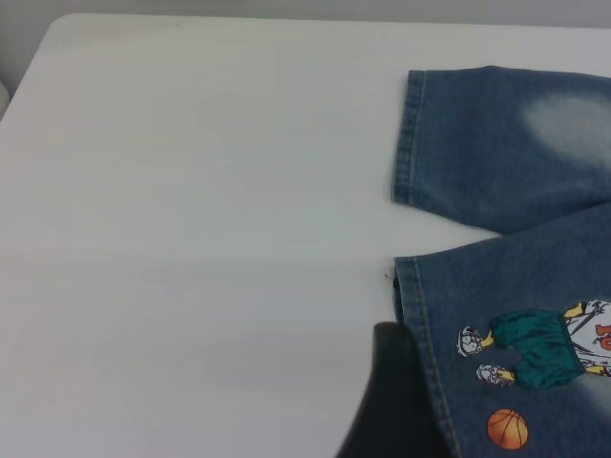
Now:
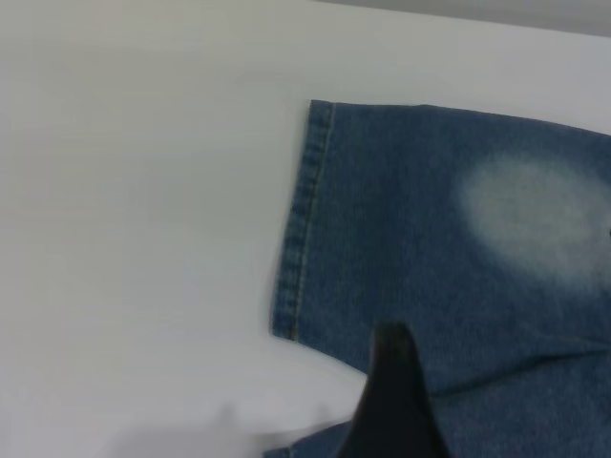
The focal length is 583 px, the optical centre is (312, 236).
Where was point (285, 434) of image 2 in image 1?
[409, 255]
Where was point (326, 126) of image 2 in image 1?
[421, 85]
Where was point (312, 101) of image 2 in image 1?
[409, 71]
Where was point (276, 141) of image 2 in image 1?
[385, 96]
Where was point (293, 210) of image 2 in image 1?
[402, 132]
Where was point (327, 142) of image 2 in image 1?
[422, 94]
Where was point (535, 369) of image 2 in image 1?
[591, 207]
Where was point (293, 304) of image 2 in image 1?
[407, 181]
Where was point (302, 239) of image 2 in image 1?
[409, 148]
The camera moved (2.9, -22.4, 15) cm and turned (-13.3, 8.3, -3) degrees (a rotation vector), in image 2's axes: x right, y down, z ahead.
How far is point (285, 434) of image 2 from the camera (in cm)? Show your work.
In image 1: (409, 255)
Lens distortion: small
With the camera's turn undone = (409, 255) rotated by (13.3, -8.3, 3) degrees = (327, 121)
Shift in y = 121 − 434 = -313 px
Pixels from centre = 121 − 236 = -115 px
Depth = (focal length × move down − pixels from centre × move ahead) / shift = (583 × (-22.4) − (-115) × 15) / (-313) = (-13059.2 − (-1725)) / (-313) = -11334.2 / (-313) = 36.2 cm
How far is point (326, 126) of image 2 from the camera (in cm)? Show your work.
In image 1: (421, 85)
Lens distortion: small
With the camera's turn undone = (421, 85) rotated by (13.3, -8.3, 3) degrees = (353, -63)
Shift in y = -63 − 126 = -189 px
Pixels from centre = -63 − 236 = -299 px
Depth = (focal length × move down − pixels from centre × move ahead) / shift = (583 × (-22.4) − (-299) × 15) / (-189) = (-13059.2 − (-4485)) / (-189) = -8574.2 / (-189) = 45.4 cm
